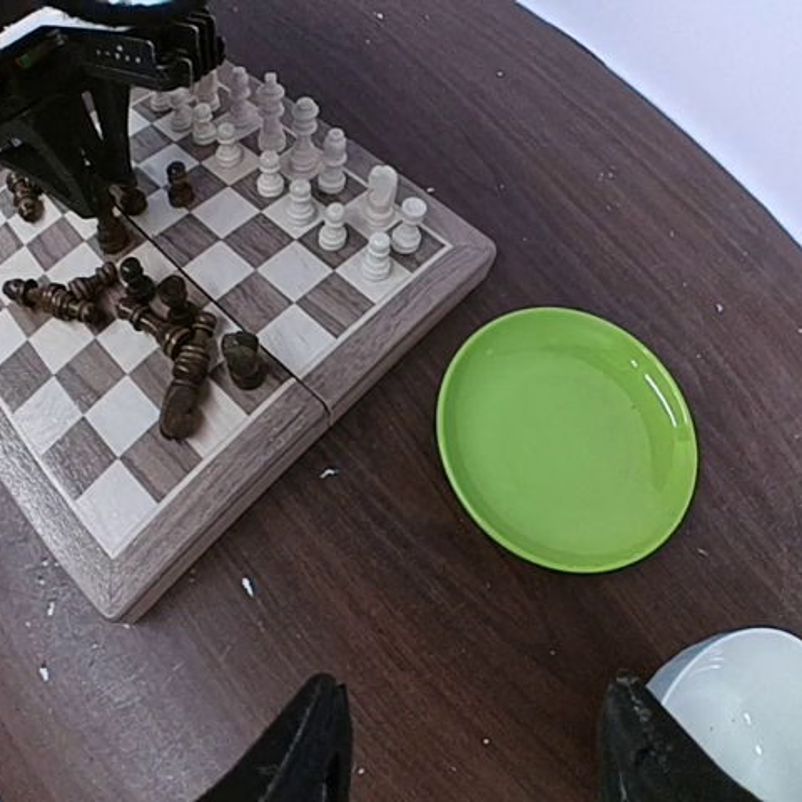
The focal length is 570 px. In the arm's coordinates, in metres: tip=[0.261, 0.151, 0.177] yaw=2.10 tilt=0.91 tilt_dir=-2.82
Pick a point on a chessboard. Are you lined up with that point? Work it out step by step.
Chessboard: pixel (57, 396)
Spot straight below the gripper: (383, 677)
Error right in the picture: about -0.171 m
Error up in the picture: about 0.114 m
Picture right, in the arm's axes = (cos(yaw), sin(yaw)) = (cos(2.10), sin(2.10)) = (-0.505, 0.863)
Picture up, in the arm's axes = (-sin(yaw), cos(yaw)) = (-0.863, -0.505)
Move = error right * picture right + error up * picture up = -0.171 * (-0.505, 0.863) + 0.114 * (-0.863, -0.505) = (-0.012, -0.205) m
Target = tip + move = (0.261, 0.151) + (-0.012, -0.205) = (0.249, -0.054) m
Distance to move = sqrt((-0.012)^2 + (-0.205)^2) = 0.205 m
Lined up (within 0.02 m)? 0.205 >= 0.02, so no
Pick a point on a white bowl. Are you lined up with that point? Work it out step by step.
White bowl: pixel (751, 692)
Spot straight below the gripper: (383, 677)
Error right in the picture: about 0.173 m
Error up in the picture: about -0.020 m
Picture right, in the arm's axes = (cos(yaw), sin(yaw)) = (cos(2.10), sin(2.10)) = (-0.505, 0.863)
Picture up, in the arm's axes = (-sin(yaw), cos(yaw)) = (-0.863, -0.505)
Move = error right * picture right + error up * picture up = 0.173 * (-0.505, 0.863) + (-0.020) * (-0.863, -0.505) = (-0.070, 0.159) m
Target = tip + move = (0.261, 0.151) + (-0.070, 0.159) = (0.191, 0.310) m
Distance to move = sqrt((-0.070)^2 + 0.159^2) = 0.174 m
Lined up (within 0.02 m)? 0.174 >= 0.02, so no
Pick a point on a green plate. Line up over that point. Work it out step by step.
Green plate: pixel (568, 441)
Spot straight below the gripper: (383, 677)
Error right in the picture: about 0.096 m
Error up in the picture: about 0.122 m
Picture right, in the arm's axes = (cos(yaw), sin(yaw)) = (cos(2.10), sin(2.10)) = (-0.505, 0.863)
Picture up, in the arm's axes = (-sin(yaw), cos(yaw)) = (-0.863, -0.505)
Move = error right * picture right + error up * picture up = 0.096 * (-0.505, 0.863) + 0.122 * (-0.863, -0.505) = (-0.154, 0.021) m
Target = tip + move = (0.261, 0.151) + (-0.154, 0.021) = (0.107, 0.172) m
Distance to move = sqrt((-0.154)^2 + 0.021^2) = 0.155 m
Lined up before moving (within 0.02 m)? 0.155 >= 0.02, so no
